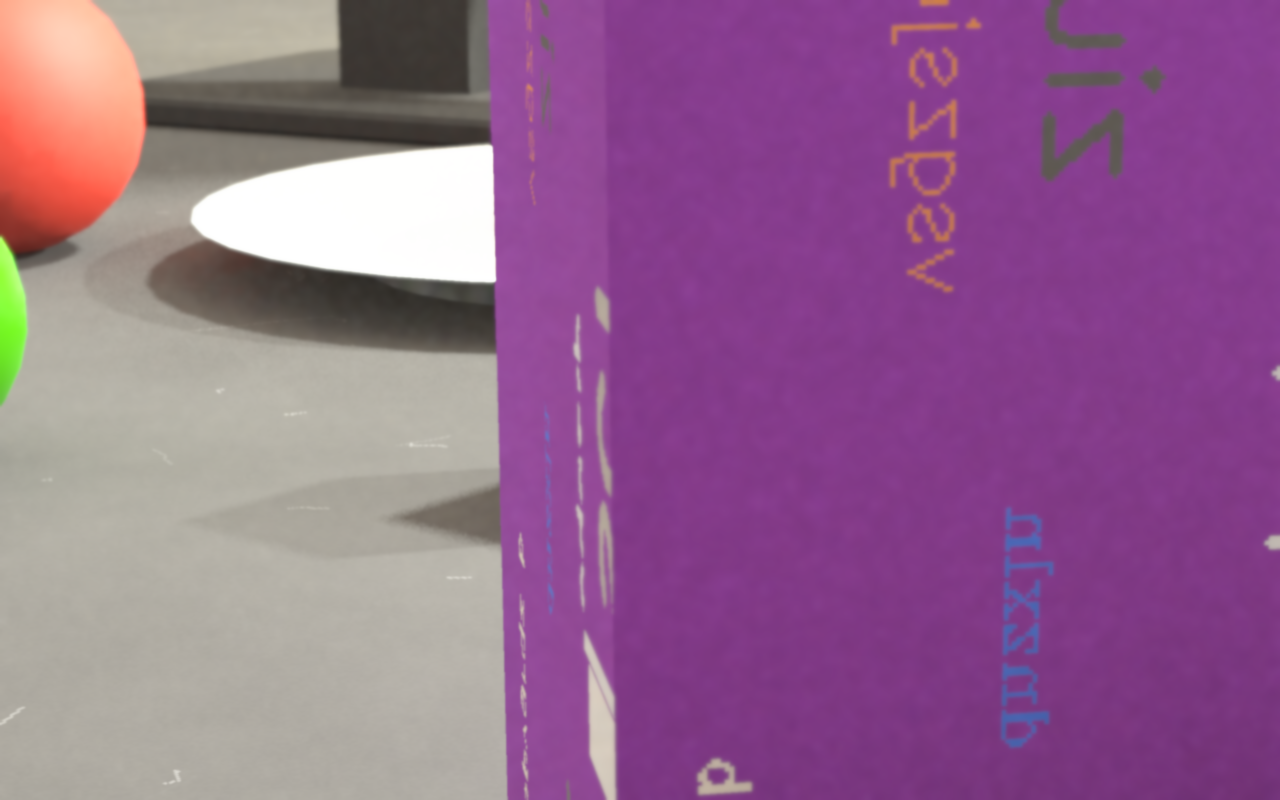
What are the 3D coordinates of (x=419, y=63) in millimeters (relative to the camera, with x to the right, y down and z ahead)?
(-77, -118, 936)

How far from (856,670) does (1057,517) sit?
2.2 centimetres

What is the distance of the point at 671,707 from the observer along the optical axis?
0.748 feet

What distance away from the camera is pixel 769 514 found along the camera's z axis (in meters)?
0.23

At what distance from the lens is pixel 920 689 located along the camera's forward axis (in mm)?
231

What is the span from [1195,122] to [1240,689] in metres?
0.05

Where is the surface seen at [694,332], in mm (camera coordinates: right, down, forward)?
(4, -6, 221)

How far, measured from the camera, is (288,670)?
0.38 m

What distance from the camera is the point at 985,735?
23.3 cm

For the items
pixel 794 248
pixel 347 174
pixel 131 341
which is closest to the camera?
pixel 794 248

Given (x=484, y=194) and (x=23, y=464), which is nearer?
(x=23, y=464)

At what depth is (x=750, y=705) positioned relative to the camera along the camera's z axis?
22.9cm

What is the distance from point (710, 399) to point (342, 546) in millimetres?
223

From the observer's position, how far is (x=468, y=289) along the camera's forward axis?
61.8 centimetres

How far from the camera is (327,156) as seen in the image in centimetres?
85.9

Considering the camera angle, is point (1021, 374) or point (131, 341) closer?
point (1021, 374)

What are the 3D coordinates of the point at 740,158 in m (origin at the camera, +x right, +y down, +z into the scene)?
(0.008, -0.020, 0.218)

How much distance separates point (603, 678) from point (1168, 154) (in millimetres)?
66

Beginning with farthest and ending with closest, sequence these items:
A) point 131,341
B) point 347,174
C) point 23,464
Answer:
point 347,174 > point 131,341 > point 23,464

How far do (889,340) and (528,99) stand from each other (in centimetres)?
6.1

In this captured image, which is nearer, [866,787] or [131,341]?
[866,787]

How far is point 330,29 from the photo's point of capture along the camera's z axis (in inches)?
49.36
